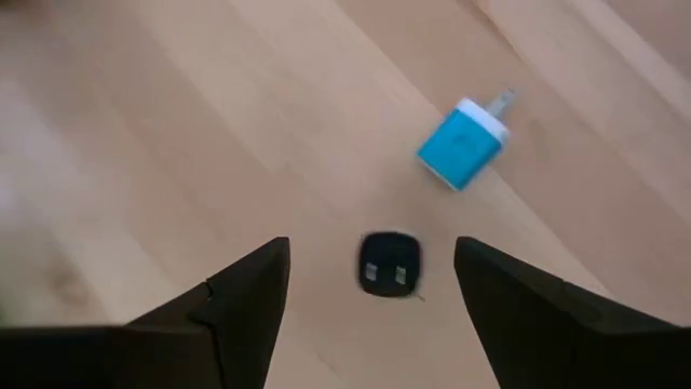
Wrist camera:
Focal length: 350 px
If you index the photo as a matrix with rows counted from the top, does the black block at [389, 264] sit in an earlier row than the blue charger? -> no
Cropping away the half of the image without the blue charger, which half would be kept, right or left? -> right
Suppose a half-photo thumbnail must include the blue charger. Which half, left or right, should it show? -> right
